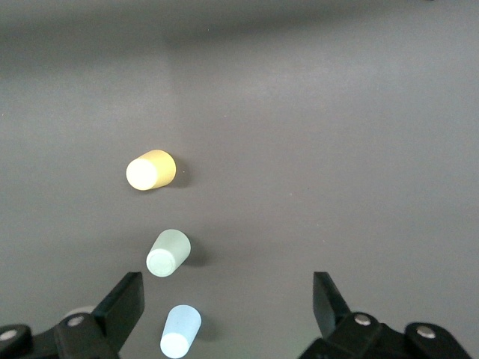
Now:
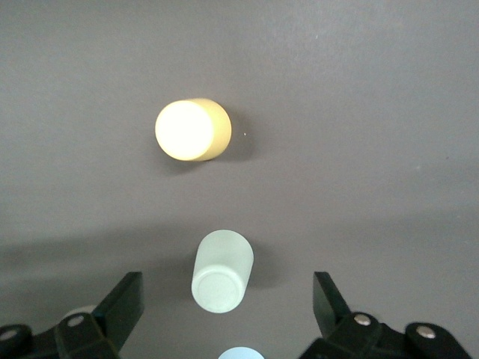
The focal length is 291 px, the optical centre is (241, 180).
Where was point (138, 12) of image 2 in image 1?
[121, 99]
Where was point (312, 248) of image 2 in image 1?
[227, 242]
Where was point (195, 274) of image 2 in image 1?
[149, 253]
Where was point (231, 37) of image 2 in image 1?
[175, 114]
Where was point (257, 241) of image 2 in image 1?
[194, 236]
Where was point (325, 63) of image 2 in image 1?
[231, 131]
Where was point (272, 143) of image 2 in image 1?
[201, 177]
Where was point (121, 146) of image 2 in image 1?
[110, 176]
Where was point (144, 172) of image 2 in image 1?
[124, 192]
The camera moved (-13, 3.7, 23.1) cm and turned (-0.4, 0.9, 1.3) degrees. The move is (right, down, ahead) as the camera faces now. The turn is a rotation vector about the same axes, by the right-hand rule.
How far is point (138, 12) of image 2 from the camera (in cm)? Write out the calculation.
In image 1: (121, 99)
Lens distortion: small
With the camera's turn undone = (121, 99) rotated by (0.4, -0.9, -1.3) degrees = (114, 99)
Parallax in y = 99 - 12 = 87 px
Pixels from centre = 99 - 180 = -81 px
Depth = (focal length * move down - pixels from centre * move ahead) / parallax = (291 * 3.7 - (-81) * 23.1) / 87 = (1076.7 - (-1871.1)) / 87 = 2947.8 / 87 = 33.9 cm
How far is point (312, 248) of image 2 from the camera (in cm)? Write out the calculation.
In image 1: (227, 242)
Lens distortion: small
With the camera's turn undone = (227, 242) rotated by (0.4, -0.9, -1.3) degrees = (224, 240)
Parallax in x = 224 - 312 = -88 px
Pixels from centre = 224 - 241 = -17 px
Depth = (focal length * move right - pixels from centre * move ahead) / parallax = (291 * (-13) - (-17) * 23.1) / (-88) = (-3783 - (-392.7)) / (-88) = -3390.3 / (-88) = 38.5 cm
